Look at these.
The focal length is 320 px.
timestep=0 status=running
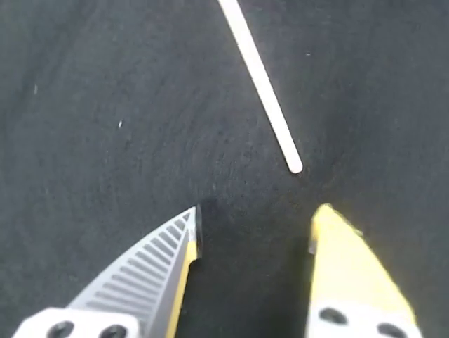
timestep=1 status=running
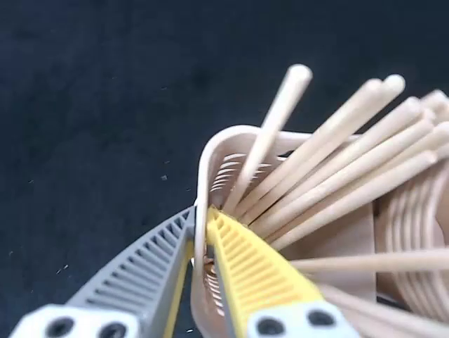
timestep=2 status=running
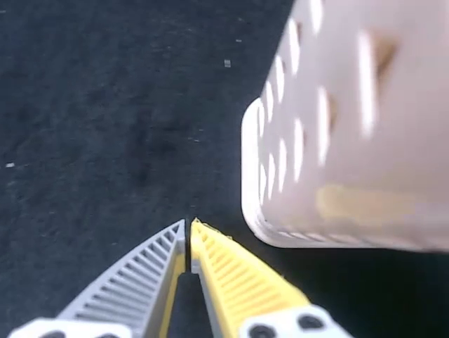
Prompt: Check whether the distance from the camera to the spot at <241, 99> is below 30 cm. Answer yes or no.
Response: yes

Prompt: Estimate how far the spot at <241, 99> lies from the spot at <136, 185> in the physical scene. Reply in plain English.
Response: Measured in 3D, the distance from the spot at <136, 185> to the spot at <241, 99> is 6.6 cm.

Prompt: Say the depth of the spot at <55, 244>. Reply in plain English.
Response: The depth at the spot at <55, 244> is 14.8 cm.

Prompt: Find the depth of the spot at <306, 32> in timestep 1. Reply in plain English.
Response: The depth at the spot at <306, 32> in timestep 1 is 31.8 cm.

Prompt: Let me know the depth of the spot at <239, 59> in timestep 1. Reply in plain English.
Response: Measured from the camera, the spot at <239, 59> in timestep 1 is 31.3 cm away.

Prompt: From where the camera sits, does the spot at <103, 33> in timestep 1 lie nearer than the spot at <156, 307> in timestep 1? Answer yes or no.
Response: no

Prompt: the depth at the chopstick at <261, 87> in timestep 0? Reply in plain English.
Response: The range from the camera to the chopstick at <261, 87> in timestep 0 is 14.3 cm.

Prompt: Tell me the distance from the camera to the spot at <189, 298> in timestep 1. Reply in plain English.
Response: Looking through the camera, the spot at <189, 298> in timestep 1 is about 26.8 cm away.

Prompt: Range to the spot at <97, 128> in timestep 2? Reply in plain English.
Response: The z-distance from the camera to the spot at <97, 128> in timestep 2 is 15.5 cm.

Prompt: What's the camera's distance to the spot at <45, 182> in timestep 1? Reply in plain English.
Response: The distance between the lens and the spot at <45, 182> in timestep 1 is 29.2 cm.

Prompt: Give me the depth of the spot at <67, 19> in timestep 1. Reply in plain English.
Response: The camera sees the spot at <67, 19> in timestep 1 at a depth of 32.6 cm.

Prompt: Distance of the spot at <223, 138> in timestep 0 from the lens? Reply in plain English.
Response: The spot at <223, 138> in timestep 0 is at a depth of 13.8 cm.

